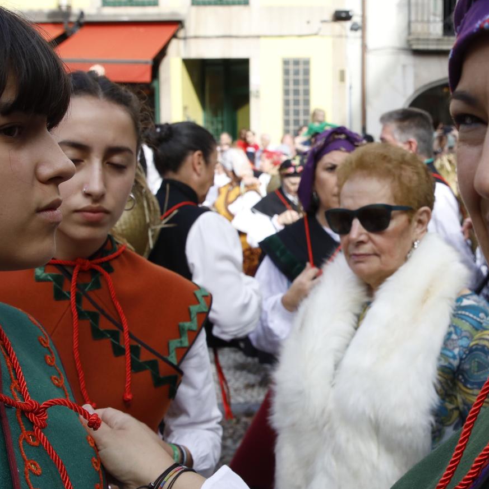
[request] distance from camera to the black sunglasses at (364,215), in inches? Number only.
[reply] 51.9
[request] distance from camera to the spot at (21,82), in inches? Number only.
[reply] 29.2
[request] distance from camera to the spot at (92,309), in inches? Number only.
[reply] 42.8
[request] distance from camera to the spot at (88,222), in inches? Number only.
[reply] 42.0
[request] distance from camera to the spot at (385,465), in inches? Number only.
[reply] 44.5
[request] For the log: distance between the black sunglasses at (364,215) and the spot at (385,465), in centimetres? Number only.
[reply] 36.8
